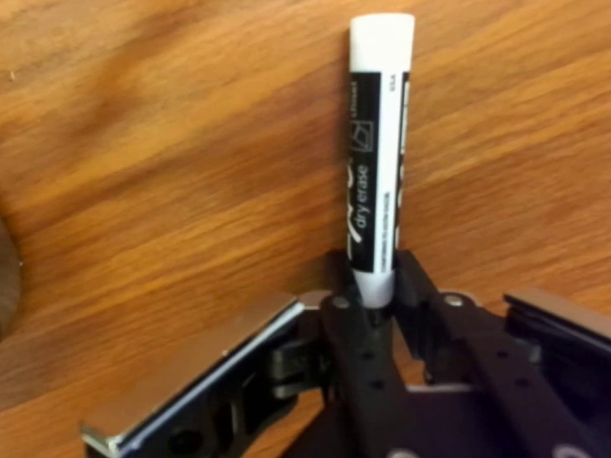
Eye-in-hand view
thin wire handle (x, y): Can't see any thin wire handle
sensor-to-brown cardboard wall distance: No brown cardboard wall visible
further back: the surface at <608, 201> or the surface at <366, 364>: The surface at <608, 201>
